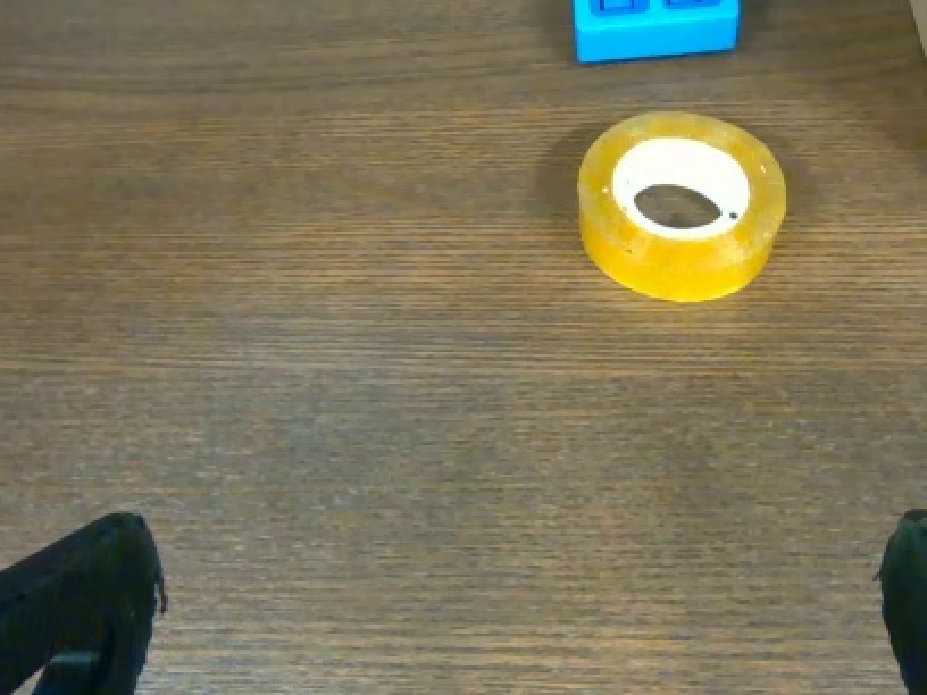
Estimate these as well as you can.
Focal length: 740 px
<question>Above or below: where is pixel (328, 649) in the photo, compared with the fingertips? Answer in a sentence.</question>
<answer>In the photo, pixel (328, 649) is below the fingertips.</answer>
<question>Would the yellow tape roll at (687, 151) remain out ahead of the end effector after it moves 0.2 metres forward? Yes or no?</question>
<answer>no</answer>
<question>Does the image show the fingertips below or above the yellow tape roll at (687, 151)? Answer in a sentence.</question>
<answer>In the image, the fingertips are below the yellow tape roll at (687, 151).</answer>
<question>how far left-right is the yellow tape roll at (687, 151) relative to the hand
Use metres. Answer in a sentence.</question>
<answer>For the fingers to line up with the yellow tape roll at (687, 151), the hand should shift 0.05 metres right.</answer>
